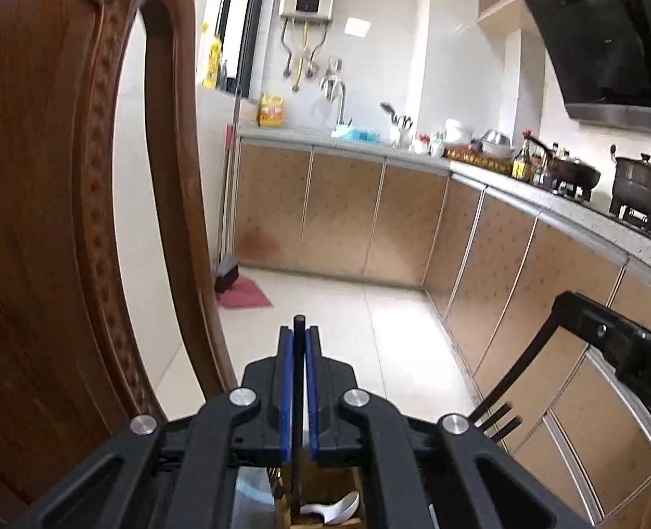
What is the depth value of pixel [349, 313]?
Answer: 158.3 centimetres
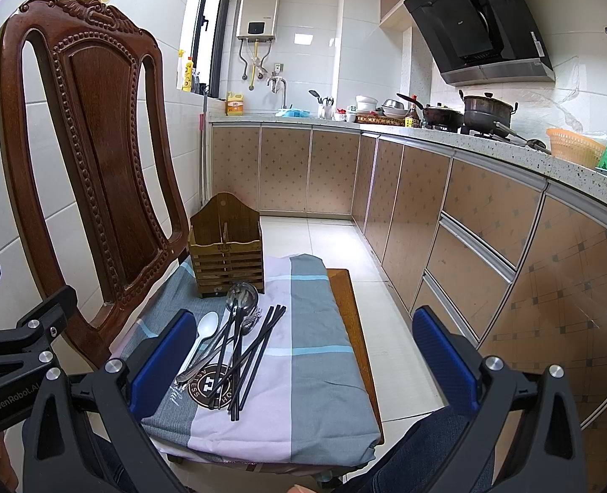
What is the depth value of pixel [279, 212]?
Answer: 210.2 centimetres
